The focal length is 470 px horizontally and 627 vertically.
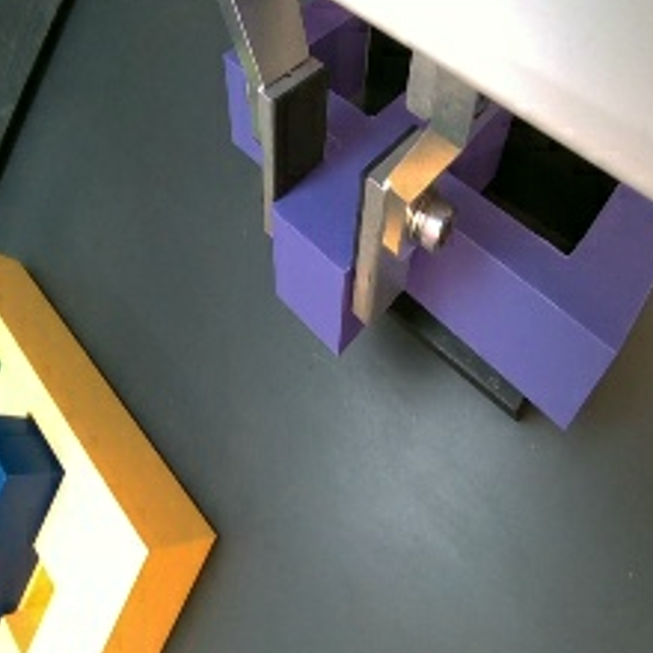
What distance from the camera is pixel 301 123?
0.485 feet

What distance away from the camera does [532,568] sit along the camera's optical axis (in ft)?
0.612

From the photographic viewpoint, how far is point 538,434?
0.194 meters

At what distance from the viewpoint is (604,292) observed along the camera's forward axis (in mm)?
142

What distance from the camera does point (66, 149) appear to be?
0.339m

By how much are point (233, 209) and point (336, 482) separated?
13.2cm

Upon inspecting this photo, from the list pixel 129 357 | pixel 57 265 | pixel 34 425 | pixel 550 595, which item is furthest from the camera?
pixel 57 265

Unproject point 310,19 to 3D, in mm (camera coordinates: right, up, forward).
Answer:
(-8, 107, 218)

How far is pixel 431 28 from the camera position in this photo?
7.5 cm

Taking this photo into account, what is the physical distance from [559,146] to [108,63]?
1.004 ft

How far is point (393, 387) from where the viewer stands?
0.720 ft

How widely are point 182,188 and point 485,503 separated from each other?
0.218 metres

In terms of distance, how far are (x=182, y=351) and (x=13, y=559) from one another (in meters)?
0.115

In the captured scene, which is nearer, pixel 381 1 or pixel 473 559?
pixel 381 1

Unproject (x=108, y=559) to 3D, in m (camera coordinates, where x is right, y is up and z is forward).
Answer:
(-0.098, -0.078, 0.200)

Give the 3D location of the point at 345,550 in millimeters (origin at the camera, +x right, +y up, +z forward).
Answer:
(9, -79, 216)

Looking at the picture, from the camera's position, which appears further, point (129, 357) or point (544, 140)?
point (129, 357)

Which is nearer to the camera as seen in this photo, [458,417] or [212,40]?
[458,417]

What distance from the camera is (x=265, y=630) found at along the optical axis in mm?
224

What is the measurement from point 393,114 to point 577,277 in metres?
0.081

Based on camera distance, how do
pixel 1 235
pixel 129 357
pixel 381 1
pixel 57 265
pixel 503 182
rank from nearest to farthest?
1. pixel 381 1
2. pixel 503 182
3. pixel 129 357
4. pixel 57 265
5. pixel 1 235

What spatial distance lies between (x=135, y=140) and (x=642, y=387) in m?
0.304

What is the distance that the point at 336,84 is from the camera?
0.230 m
